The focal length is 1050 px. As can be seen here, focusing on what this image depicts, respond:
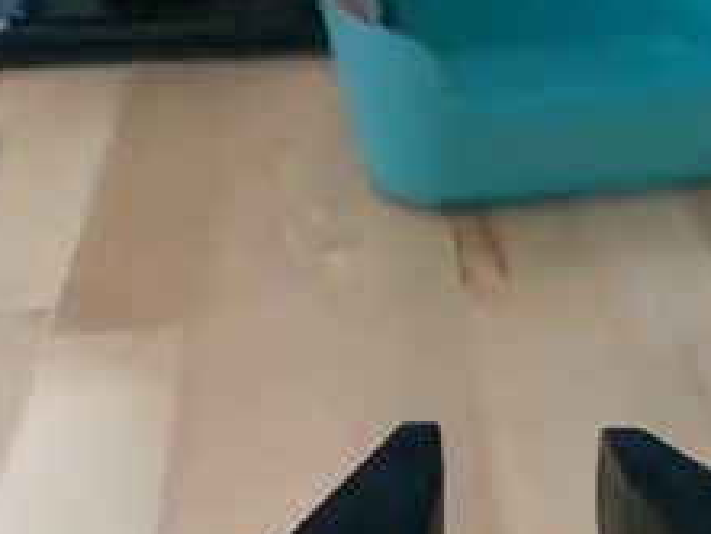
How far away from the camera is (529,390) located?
0.324 meters

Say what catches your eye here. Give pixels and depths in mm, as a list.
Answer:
- teal basket (583, 8): 493 mm

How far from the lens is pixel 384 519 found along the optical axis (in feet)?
0.262

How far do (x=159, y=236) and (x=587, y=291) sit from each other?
6.30 inches

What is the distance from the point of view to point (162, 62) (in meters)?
0.513

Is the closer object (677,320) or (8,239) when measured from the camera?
(677,320)

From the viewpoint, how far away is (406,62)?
362 millimetres

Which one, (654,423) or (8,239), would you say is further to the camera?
(8,239)

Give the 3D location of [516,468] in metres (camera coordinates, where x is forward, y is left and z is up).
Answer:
(0.298, -0.047, -0.058)

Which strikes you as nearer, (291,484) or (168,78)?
(291,484)

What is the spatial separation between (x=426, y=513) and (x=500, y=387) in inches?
9.75

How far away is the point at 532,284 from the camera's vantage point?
0.365 meters

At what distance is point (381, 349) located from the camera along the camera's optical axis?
1.121 ft

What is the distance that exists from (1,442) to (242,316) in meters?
0.087

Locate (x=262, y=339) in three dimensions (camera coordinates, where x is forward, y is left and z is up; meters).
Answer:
(0.347, 0.030, -0.024)

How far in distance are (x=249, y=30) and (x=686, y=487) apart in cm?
44.9

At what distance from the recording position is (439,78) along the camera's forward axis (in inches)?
14.19

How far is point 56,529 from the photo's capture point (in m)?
0.287
